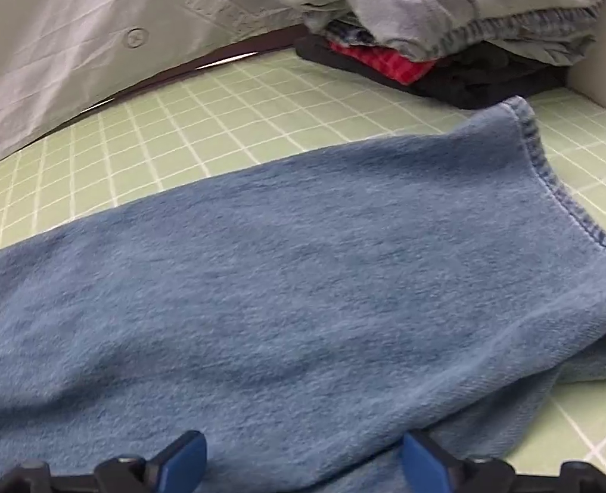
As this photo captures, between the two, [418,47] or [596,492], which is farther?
[418,47]

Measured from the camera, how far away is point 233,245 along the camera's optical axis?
0.25 metres

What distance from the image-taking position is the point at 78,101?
1.658 feet

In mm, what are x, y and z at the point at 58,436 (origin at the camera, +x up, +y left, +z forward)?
(-80, 111, 164)

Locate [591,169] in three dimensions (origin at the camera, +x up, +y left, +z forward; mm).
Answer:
(75, -237, 311)

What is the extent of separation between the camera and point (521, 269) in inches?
8.50

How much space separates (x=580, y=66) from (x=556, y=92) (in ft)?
0.17

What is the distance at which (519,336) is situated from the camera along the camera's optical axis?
153 millimetres

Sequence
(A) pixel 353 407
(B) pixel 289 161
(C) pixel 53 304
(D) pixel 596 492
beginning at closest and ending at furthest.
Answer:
(D) pixel 596 492, (A) pixel 353 407, (C) pixel 53 304, (B) pixel 289 161

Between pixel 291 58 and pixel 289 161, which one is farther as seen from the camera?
pixel 291 58

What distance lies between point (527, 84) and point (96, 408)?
19.15 inches

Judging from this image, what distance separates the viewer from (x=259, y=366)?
0.18 meters

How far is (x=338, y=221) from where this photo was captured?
25.9 cm

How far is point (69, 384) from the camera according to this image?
0.18 m

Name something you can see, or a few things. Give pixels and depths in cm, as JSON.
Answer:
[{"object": "mat", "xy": [179, 134], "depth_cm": 41.7}, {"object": "jeans", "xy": [239, 284], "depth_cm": 22.7}]

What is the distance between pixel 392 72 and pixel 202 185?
226mm

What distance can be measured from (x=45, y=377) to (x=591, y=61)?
1.940 feet

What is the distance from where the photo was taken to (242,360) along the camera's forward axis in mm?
186
